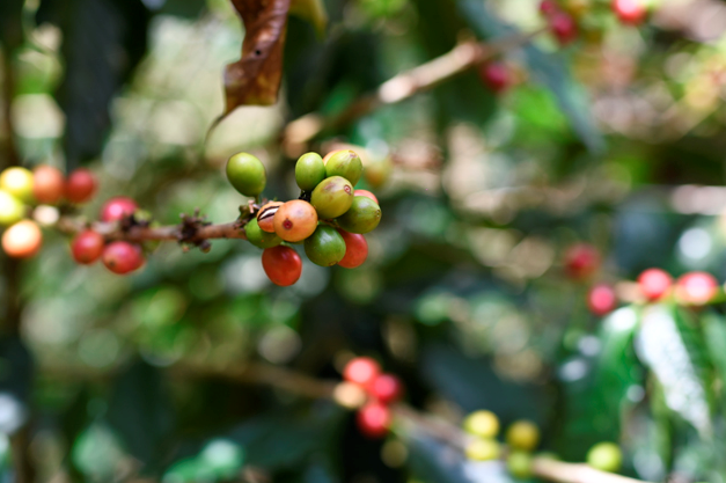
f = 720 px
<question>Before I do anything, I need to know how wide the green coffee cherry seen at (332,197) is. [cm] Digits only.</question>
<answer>1.5</answer>
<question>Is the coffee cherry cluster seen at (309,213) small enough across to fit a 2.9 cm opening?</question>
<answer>no</answer>
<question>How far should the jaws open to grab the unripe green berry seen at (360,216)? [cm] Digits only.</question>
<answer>1.4</answer>
